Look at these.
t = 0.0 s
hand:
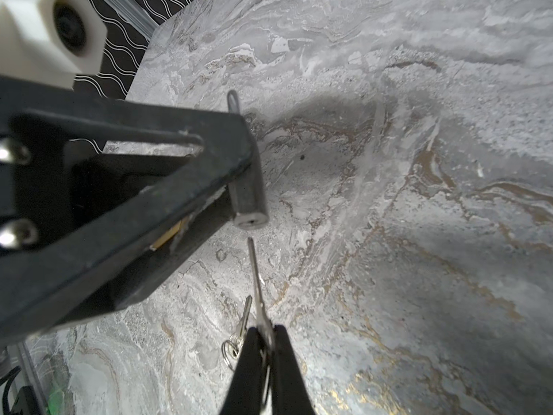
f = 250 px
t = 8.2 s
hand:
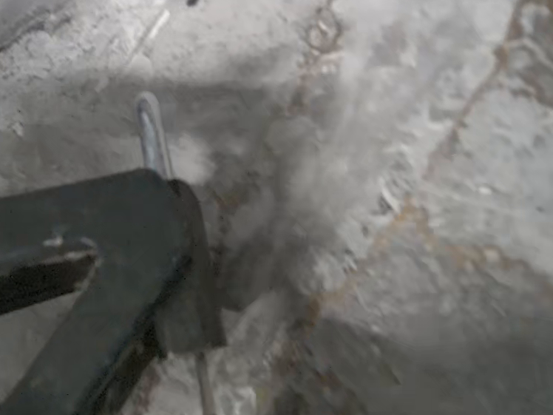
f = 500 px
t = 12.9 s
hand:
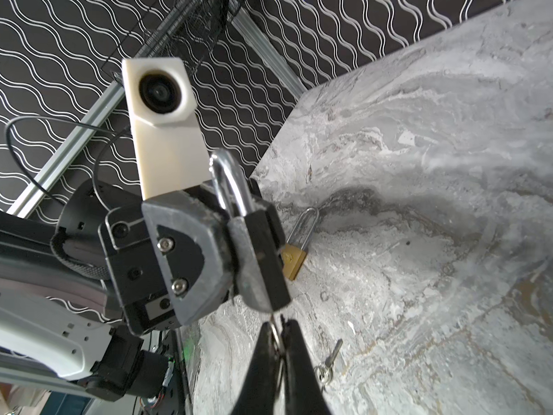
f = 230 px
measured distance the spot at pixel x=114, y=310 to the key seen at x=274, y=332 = 22.1 centimetres
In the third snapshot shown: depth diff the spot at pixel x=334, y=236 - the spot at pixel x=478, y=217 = 12.2 centimetres
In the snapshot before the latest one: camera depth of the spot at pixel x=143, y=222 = 7.8 centimetres
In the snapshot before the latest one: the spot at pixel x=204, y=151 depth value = 13.5 centimetres
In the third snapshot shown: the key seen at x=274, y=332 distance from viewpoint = 8.4 centimetres
